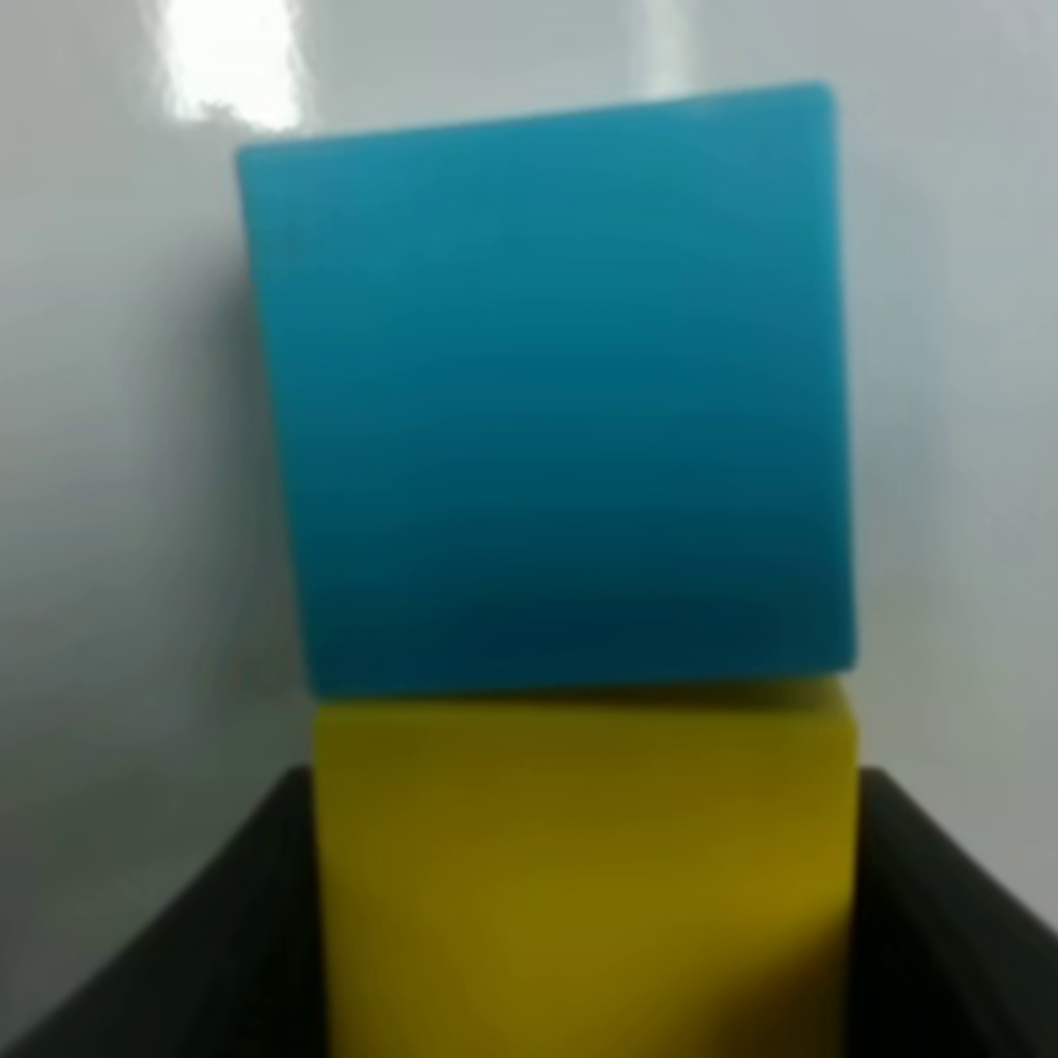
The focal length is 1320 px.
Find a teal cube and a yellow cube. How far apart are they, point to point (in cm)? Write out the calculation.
Teal cube: at (554, 386), depth ≈ 9.2 cm
Yellow cube: at (589, 880), depth ≈ 9.8 cm
Difference in the image plane ≈ 3.6 cm
Depth difference = 9.8 − 9.2 = 0.6 cm
Straight-line distance = √(difference in the image plane² + depth difference²) = √(3.6² + 0.6²) = 3.6 cm
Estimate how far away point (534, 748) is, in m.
0.096
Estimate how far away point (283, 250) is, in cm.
9.1
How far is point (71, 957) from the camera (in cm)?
14.9
